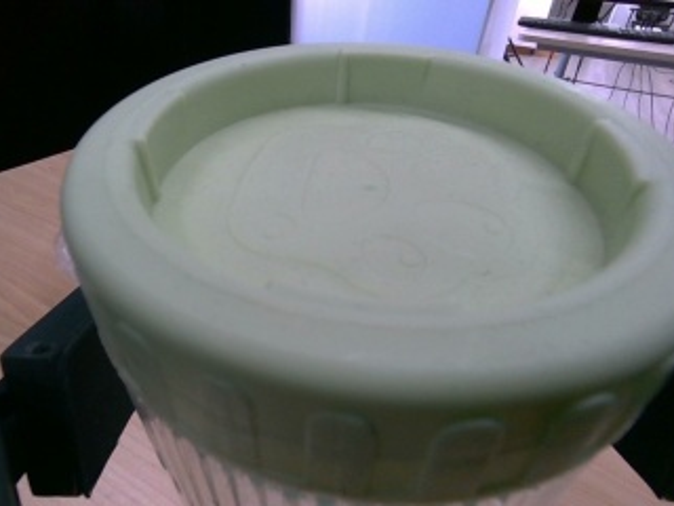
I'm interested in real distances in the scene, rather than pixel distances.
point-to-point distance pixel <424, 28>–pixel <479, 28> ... 19 cm
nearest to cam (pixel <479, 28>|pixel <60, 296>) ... pixel <60, 296>
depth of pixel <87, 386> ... 7 cm
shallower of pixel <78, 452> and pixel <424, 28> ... pixel <78, 452>
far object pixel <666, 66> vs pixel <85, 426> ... pixel <666, 66>
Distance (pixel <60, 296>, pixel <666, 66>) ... 153 cm
